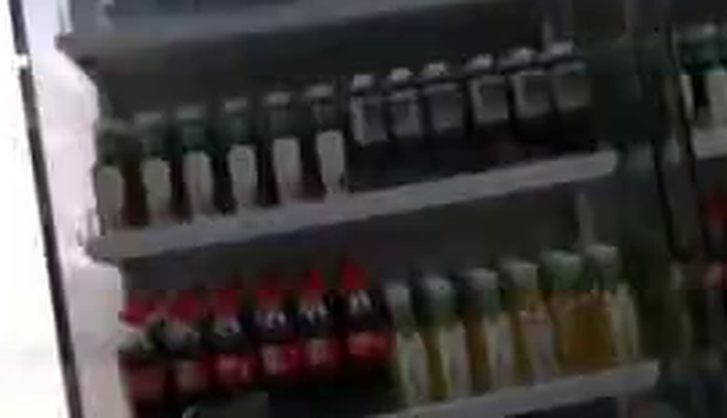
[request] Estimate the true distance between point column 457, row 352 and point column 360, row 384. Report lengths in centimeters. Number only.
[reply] 17.0
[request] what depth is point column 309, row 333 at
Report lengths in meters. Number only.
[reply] 1.458
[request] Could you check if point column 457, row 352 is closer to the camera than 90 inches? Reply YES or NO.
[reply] YES.
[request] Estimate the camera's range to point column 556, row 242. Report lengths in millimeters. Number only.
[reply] 1817
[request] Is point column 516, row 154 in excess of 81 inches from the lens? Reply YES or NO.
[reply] NO.
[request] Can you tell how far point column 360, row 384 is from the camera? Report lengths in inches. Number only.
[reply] 58.3
